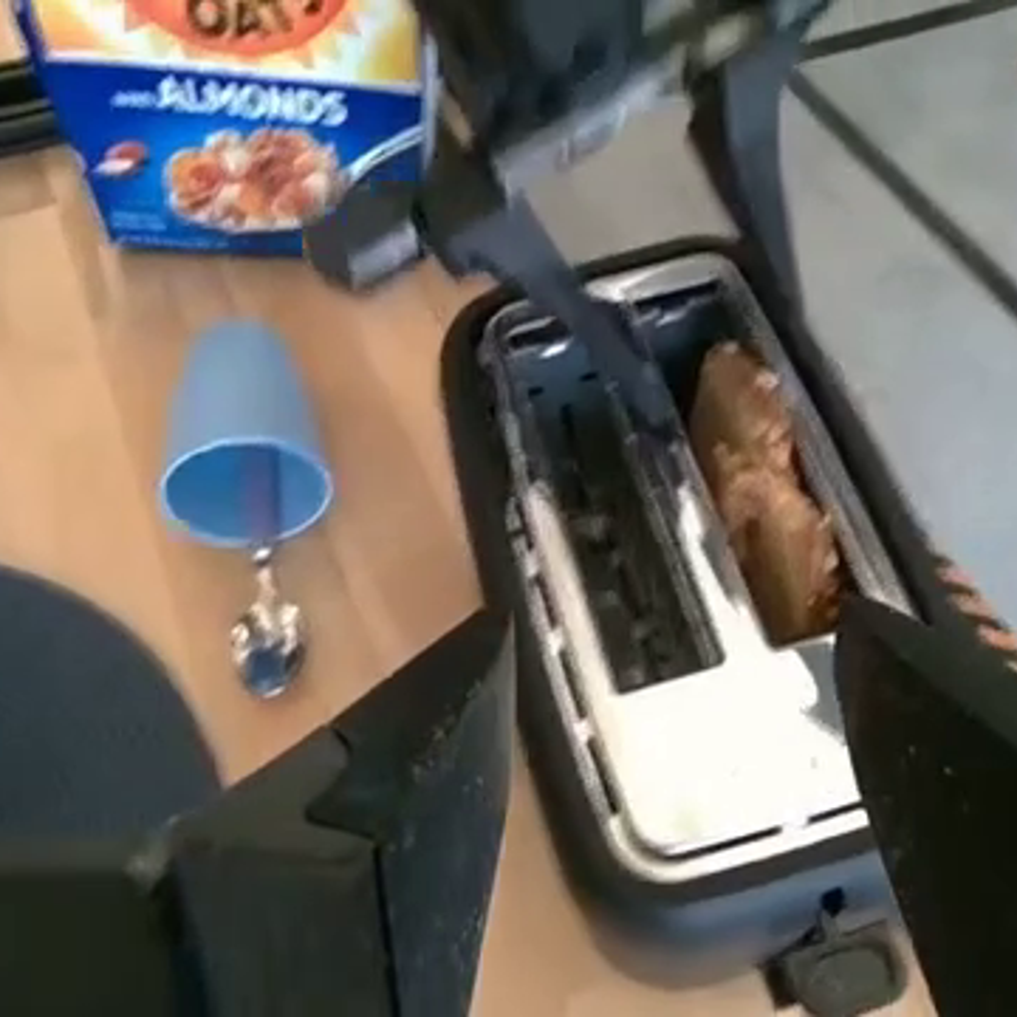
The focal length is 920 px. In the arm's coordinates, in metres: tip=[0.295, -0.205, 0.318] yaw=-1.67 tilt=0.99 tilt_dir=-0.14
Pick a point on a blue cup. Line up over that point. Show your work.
Blue cup: pixel (244, 481)
Going straight down, the gripper lands at: (543, 1013)
Offset right in the image: about -0.162 m
Offset up in the image: about 0.239 m
Image right, in the arm's axes = (cos(yaw), sin(yaw)) = (cos(-1.67), sin(-1.67)) = (-0.099, -0.995)
Image up, in the arm's axes = (-sin(yaw), cos(yaw)) = (0.995, -0.099)
Move = offset right * image right + offset up * image up = -0.162 * (-0.099, -0.995) + 0.239 * (0.995, -0.099) = (0.254, 0.138) m
New position = tip + move = (0.295, -0.205) + (0.254, 0.138) = (0.549, -0.067) m
Distance to move = sqrt(0.254^2 + 0.138^2) = 0.289 m
Already lined up (within 0.02 m)? 0.289 >= 0.02, so no
